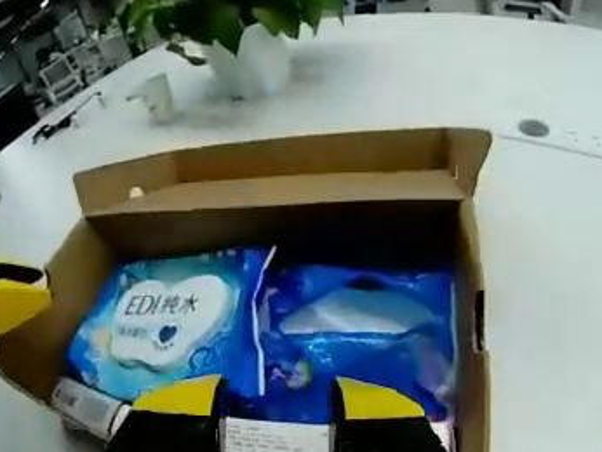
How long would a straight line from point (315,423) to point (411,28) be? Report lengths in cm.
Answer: around 84.5 cm
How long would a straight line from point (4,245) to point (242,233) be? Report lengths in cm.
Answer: around 52.2 cm
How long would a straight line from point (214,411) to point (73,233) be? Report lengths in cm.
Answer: around 24.5 cm
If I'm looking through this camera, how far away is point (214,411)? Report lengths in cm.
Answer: around 8.2 cm
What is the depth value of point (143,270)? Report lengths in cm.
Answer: around 28.4 cm
